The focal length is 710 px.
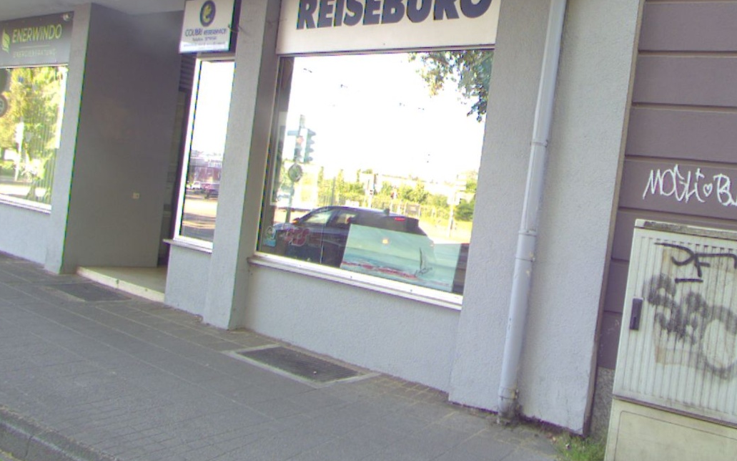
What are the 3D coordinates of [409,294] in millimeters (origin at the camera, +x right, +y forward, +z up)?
(325, 5389, -472)

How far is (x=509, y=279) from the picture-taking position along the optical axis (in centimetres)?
465

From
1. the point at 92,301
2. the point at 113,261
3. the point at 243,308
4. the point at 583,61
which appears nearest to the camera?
the point at 583,61

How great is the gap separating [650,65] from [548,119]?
69 cm

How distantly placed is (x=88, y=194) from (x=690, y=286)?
7.56m

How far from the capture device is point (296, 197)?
6499 millimetres

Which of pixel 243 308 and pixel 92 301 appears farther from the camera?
pixel 92 301

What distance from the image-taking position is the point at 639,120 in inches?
163

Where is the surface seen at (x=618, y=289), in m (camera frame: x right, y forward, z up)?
(1.54, 4.17, -0.35)

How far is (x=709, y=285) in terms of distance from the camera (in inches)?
140

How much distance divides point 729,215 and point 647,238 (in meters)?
0.54

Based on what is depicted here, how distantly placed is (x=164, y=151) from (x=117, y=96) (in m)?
0.89

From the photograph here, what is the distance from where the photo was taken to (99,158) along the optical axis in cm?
919

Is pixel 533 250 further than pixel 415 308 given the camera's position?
No

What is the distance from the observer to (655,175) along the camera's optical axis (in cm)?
408

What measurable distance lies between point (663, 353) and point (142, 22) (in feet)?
25.8

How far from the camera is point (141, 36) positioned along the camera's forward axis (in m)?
9.38

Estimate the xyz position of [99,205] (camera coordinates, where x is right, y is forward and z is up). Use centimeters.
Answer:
(-329, 926, 30)

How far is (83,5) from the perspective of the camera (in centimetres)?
899

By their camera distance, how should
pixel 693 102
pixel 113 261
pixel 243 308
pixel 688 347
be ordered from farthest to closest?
pixel 113 261 → pixel 243 308 → pixel 693 102 → pixel 688 347

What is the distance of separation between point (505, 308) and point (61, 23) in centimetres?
770

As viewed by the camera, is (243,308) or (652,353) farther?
(243,308)

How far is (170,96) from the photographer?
977cm
